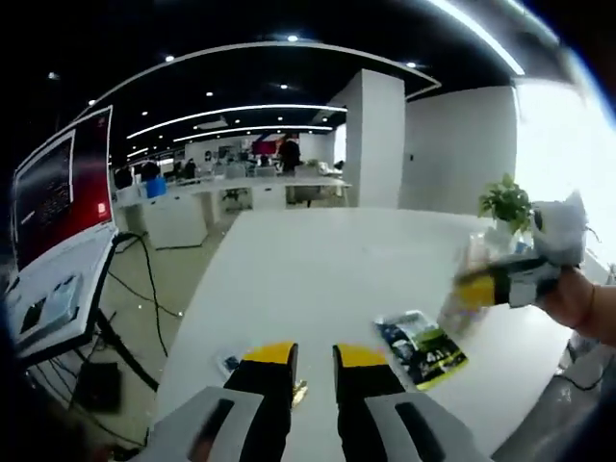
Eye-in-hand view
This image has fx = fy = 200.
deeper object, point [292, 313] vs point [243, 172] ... point [243, 172]
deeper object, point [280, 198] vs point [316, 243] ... point [280, 198]
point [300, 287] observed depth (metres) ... 0.4
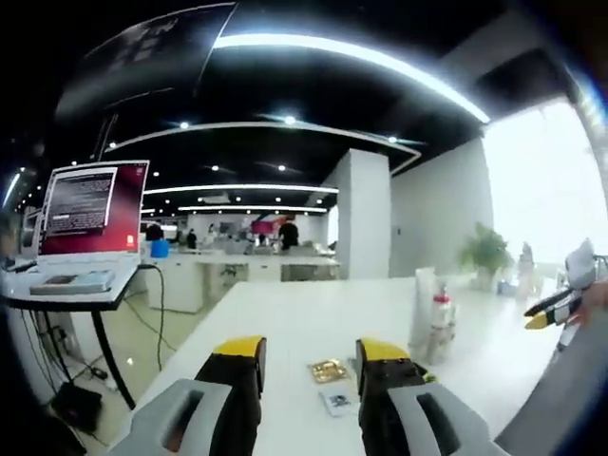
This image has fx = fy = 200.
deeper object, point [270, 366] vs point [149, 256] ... point [149, 256]
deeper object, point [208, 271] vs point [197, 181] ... point [197, 181]
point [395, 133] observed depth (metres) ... 2.4
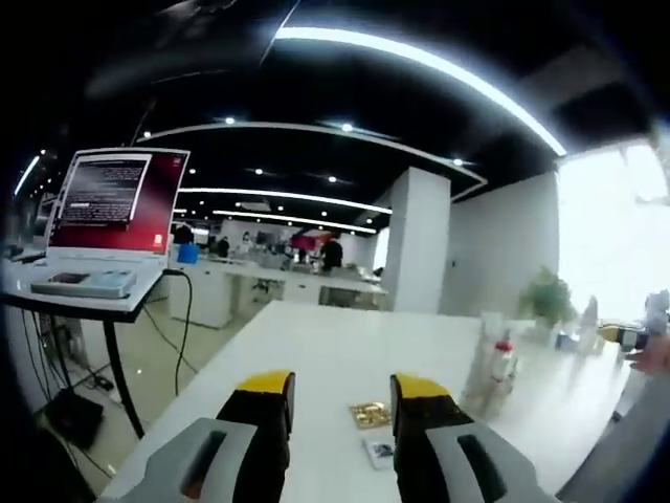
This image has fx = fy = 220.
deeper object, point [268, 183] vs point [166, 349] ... point [268, 183]
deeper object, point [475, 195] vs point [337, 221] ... point [337, 221]
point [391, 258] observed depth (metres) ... 3.2
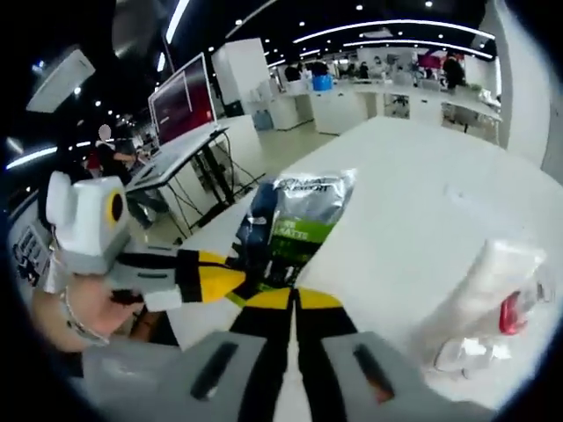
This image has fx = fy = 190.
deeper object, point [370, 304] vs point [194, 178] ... point [194, 178]
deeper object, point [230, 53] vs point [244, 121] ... point [230, 53]
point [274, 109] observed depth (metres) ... 3.4
